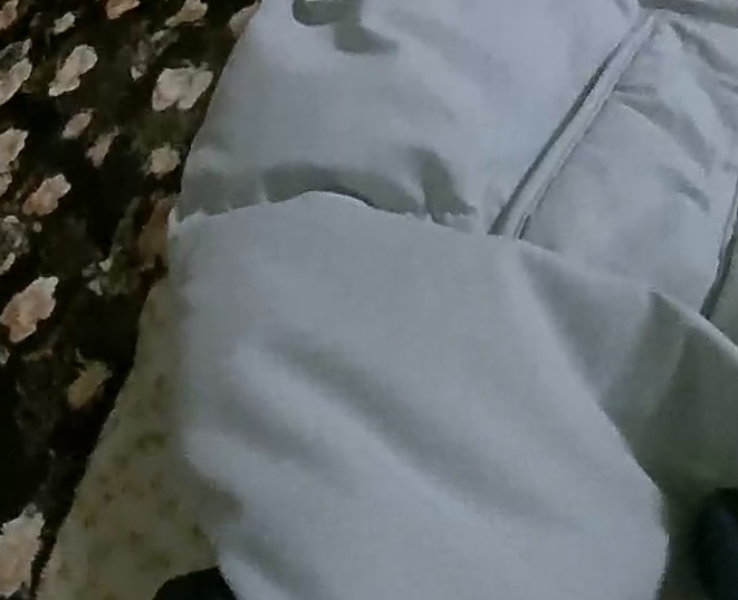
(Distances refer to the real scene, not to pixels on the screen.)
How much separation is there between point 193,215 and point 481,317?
0.080 m

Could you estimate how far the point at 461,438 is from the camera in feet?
0.360

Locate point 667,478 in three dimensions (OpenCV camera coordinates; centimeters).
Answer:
(5.2, 3.2, 11.1)

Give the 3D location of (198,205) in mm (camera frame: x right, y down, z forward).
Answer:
(-43, -24, 168)

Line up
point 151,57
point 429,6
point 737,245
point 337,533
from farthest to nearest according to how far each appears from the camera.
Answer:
1. point 151,57
2. point 429,6
3. point 737,245
4. point 337,533

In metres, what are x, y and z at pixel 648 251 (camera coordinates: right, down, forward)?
(0.058, -0.011, 0.137)

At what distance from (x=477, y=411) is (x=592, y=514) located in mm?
26

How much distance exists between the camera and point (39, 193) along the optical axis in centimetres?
34.0

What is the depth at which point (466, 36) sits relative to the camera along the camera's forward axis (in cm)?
18.3

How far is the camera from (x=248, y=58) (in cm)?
18.9

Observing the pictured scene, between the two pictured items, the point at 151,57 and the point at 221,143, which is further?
the point at 151,57

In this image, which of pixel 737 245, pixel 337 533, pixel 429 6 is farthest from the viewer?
pixel 429 6

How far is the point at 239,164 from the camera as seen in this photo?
6.55 inches

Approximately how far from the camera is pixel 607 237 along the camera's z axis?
0.140 metres

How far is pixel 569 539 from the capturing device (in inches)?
4.05

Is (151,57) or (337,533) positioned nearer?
(337,533)

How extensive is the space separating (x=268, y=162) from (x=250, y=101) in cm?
2.5

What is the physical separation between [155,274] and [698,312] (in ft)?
0.701

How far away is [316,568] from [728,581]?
0.205 ft

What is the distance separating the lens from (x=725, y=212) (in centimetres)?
14.3

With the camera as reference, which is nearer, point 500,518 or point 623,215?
point 500,518

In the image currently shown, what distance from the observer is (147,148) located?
1.066 ft
